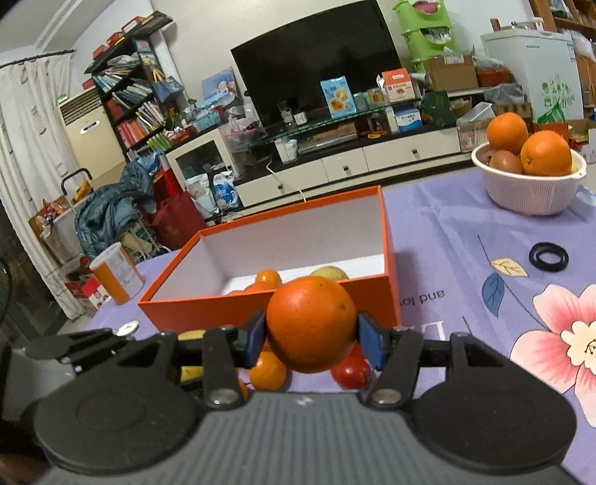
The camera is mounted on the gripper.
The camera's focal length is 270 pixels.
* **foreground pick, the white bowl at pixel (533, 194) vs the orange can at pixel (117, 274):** The white bowl
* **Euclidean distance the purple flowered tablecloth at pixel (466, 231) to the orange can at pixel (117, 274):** 69.6 centimetres
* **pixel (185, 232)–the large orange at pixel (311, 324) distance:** 170.3 centimetres
